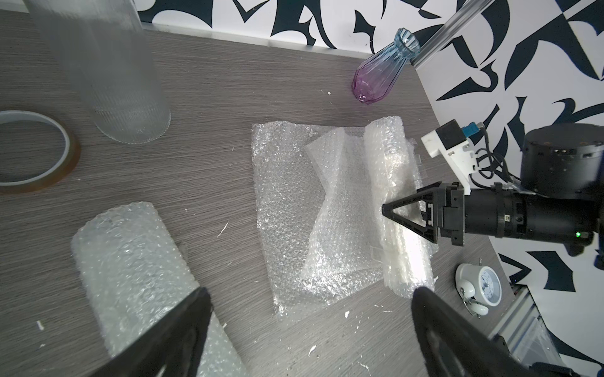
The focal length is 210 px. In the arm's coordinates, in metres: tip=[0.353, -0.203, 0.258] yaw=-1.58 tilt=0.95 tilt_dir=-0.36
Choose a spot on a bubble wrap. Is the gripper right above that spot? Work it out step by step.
Bubble wrap: at (135, 274)
Going straight down, the gripper lands at: (234, 284)
Gap right in the image ~ -0.101 m
Gap up in the image ~ 0.011 m
Image right, in the arm's axes = (cos(yaw), sin(yaw)) = (cos(-1.58), sin(-1.58)) = (-0.009, -1.000)
Image up, in the arm's axes = (-sin(yaw), cos(yaw)) = (1.000, -0.009)
Move = gap right * image right + gap up * image up = -0.101 * (-0.009, -1.000) + 0.011 * (1.000, -0.009) = (0.012, 0.101) m
Goal = tip + move = (0.353, -0.203) + (0.012, 0.101) = (0.365, -0.102) m
Length of the move = sqrt(0.012**2 + 0.101**2) = 0.102 m
Lined up (within 0.02 m)? 0.102 >= 0.02, so no
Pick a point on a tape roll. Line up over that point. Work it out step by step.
Tape roll: at (66, 164)
Going straight down, the gripper lands at: (234, 284)
Gap right in the image ~ -0.208 m
Gap up in the image ~ 0.123 m
Image right, in the arm's axes = (cos(yaw), sin(yaw)) = (cos(-1.58), sin(-1.58)) = (-0.009, -1.000)
Image up, in the arm's axes = (-sin(yaw), cos(yaw)) = (1.000, -0.009)
Move = gap right * image right + gap up * image up = -0.208 * (-0.009, -1.000) + 0.123 * (1.000, -0.009) = (0.125, 0.207) m
Goal = tip + move = (0.353, -0.203) + (0.125, 0.207) = (0.478, 0.004) m
Length of the move = sqrt(0.125**2 + 0.207**2) = 0.242 m
Lined up before moving (within 0.02 m)? 0.242 >= 0.02, so no
